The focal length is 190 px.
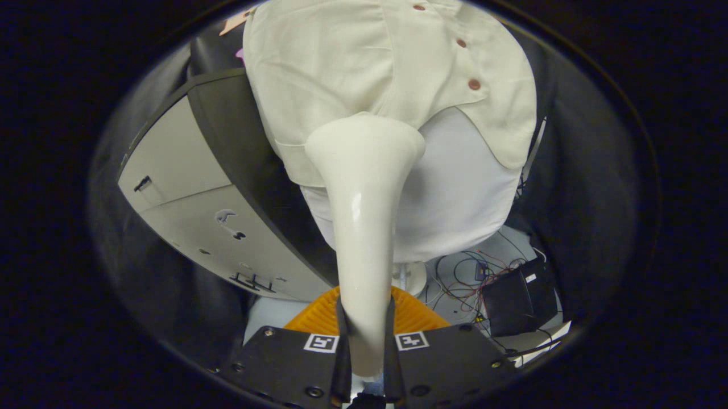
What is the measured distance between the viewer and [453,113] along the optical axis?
0.580ft

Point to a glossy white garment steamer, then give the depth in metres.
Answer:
[364, 209], 0.101 metres

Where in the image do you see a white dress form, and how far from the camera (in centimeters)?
(460,199), 25.3 centimeters

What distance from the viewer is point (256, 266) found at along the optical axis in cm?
43.7

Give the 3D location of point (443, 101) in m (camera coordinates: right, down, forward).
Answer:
(0.088, -0.147, 0.165)

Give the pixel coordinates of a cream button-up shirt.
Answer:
[369,62]

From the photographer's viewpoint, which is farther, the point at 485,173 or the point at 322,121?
the point at 485,173

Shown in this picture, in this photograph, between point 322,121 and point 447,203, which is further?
point 447,203

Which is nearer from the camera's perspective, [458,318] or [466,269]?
[458,318]

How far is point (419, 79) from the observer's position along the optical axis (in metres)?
0.15

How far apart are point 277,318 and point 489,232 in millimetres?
1162

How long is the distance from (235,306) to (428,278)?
113.3cm

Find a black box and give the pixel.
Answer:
(515, 296)

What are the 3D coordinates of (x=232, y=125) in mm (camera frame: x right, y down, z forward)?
(-159, -117, 150)

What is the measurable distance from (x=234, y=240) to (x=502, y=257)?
1.27 metres

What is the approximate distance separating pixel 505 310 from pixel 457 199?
71.4 cm

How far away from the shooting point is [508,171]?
201mm

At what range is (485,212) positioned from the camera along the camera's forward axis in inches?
9.61

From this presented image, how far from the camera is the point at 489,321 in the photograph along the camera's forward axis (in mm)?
601

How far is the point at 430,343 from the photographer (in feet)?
0.19

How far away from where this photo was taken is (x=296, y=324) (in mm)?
80
